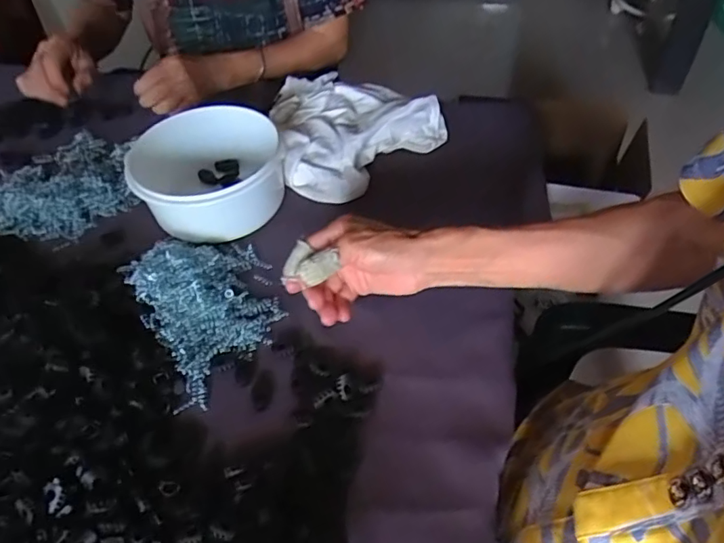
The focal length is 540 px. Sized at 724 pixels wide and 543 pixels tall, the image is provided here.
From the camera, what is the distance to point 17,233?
607 millimetres

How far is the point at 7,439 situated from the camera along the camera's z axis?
1.272 feet

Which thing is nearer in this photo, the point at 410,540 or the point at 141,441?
the point at 410,540

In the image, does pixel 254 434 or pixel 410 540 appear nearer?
pixel 410 540

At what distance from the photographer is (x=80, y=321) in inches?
18.55

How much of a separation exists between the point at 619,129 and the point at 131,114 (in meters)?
0.927

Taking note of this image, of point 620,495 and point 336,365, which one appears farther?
point 336,365

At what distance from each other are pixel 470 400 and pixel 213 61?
592 millimetres

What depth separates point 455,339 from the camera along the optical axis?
489 millimetres

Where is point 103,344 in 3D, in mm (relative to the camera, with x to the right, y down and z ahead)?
(-220, 62, 458)

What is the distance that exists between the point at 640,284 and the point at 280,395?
0.308 meters

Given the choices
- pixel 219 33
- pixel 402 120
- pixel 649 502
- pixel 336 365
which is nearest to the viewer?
pixel 649 502

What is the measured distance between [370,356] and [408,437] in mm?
88

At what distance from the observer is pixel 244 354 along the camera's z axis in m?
0.483

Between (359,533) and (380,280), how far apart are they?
0.196m

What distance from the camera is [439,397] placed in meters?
0.446

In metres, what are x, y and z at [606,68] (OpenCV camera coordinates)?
(0.857, -0.713, 1.877)

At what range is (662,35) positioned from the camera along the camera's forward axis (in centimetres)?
177.5

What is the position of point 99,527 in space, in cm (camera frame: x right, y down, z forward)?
(-18.1, 17.6, 36.9)

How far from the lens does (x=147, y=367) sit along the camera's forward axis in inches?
17.83

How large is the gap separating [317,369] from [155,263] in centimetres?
18.9

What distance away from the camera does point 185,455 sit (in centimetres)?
41.8

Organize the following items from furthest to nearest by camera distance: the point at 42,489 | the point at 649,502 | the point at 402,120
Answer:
the point at 402,120, the point at 42,489, the point at 649,502
